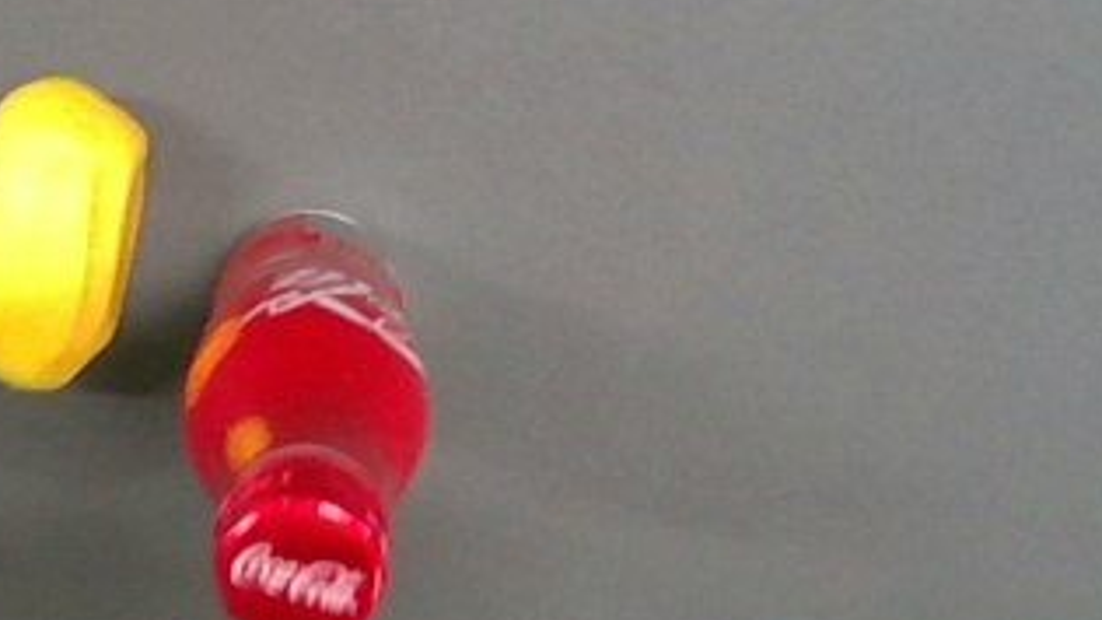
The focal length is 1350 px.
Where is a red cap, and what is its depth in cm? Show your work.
Position in the image: (306, 520)
Opposite edges: (215, 551), (386, 551)
Span in the image = 386 − 215 = 171 px
Actual span ≈ 2.4 cm
Distance from the camera = focal length × actual span / span in the image = 1350 × 2.4 / 171 = 18.9 cm
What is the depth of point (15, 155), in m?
0.327
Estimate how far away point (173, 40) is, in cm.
36.3
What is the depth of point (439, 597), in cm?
39.4
